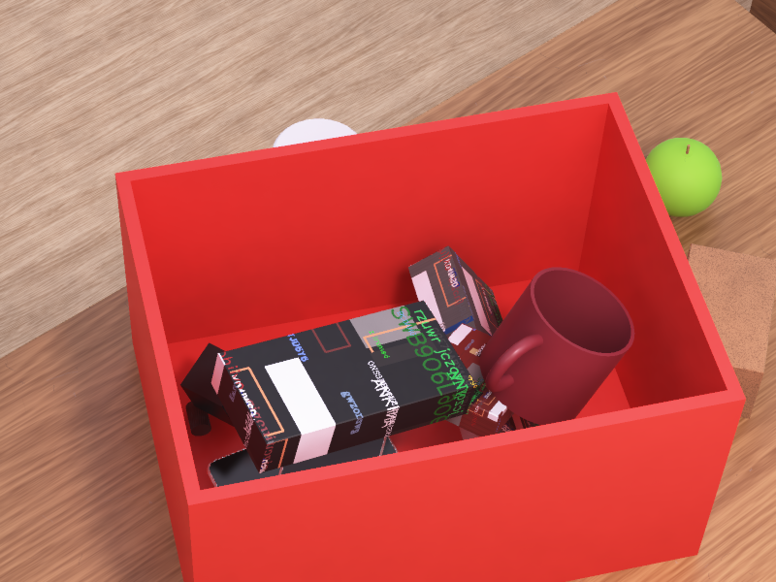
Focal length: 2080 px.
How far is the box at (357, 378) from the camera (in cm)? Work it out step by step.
Physical span ≈ 17.6 cm
Edges: (229, 416), (455, 350)
Span in the image = √((455 - 229)² + (416 - 350)²) = 235 px
Distance from the camera = focal length · physical span / span in the image = 2080 · 17.6 / 235 = 155.8 cm
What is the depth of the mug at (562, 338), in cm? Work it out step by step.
Physical span ≈ 12.0 cm
Edges: (511, 411), (601, 284)
Span in the image = √((601 - 511)² + (411 - 284)²) = 156 px
Distance from the camera = focal length · physical span / span in the image = 2080 · 12.0 / 156 = 160.0 cm
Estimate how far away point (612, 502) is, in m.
1.54
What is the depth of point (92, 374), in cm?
173.0
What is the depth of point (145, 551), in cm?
163.1
